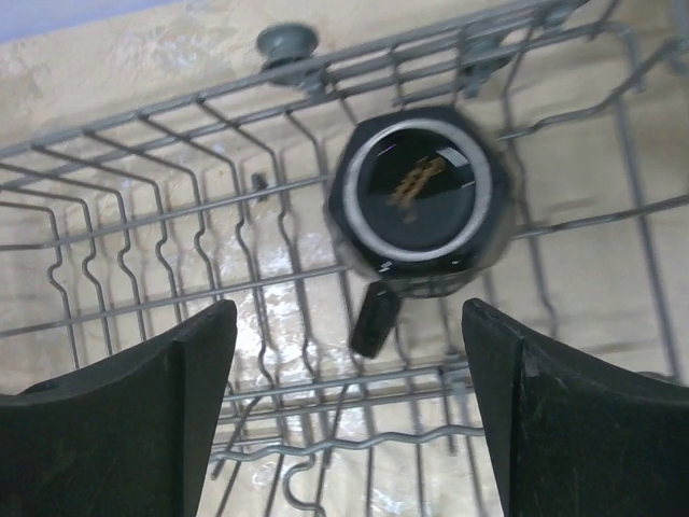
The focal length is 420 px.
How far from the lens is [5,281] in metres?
0.321

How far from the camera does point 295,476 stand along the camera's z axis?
27.3cm

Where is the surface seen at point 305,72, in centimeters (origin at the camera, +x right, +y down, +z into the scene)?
(-2.0, -8.4, 18.5)

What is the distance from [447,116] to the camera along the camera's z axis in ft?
0.464

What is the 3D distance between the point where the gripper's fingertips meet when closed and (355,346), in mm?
59

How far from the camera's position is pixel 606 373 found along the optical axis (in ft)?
0.268

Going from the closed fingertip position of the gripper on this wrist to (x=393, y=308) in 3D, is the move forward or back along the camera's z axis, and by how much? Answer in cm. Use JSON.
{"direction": "forward", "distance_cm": 3.4}

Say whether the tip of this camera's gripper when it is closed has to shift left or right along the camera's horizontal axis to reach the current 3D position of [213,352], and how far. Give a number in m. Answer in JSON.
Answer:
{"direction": "left", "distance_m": 0.040}

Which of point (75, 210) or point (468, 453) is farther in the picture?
point (75, 210)

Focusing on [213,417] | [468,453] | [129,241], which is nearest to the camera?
[213,417]

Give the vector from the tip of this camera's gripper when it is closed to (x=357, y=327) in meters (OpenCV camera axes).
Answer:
(0.004, 0.014, 0.047)

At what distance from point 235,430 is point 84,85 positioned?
0.273 m

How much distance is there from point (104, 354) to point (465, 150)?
0.289 meters

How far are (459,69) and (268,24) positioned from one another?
152 millimetres

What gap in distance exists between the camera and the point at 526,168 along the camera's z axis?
0.246 meters

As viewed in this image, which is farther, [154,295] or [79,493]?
[154,295]

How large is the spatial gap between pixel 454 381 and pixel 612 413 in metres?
0.196

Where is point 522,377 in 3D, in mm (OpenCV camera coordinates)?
(40, 26, 97)

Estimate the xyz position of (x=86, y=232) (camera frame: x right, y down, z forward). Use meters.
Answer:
(-0.193, -0.023, 0.305)

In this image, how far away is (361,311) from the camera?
189 millimetres

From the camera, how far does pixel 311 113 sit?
0.893 feet

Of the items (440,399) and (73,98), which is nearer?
(440,399)

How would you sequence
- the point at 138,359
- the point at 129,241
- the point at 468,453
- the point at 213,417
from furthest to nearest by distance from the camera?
the point at 129,241
the point at 468,453
the point at 213,417
the point at 138,359

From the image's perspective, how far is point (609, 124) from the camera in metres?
0.238

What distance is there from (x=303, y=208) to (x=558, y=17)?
16.8cm

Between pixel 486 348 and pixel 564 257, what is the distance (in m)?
0.148

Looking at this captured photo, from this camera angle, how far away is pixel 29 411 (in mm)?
56
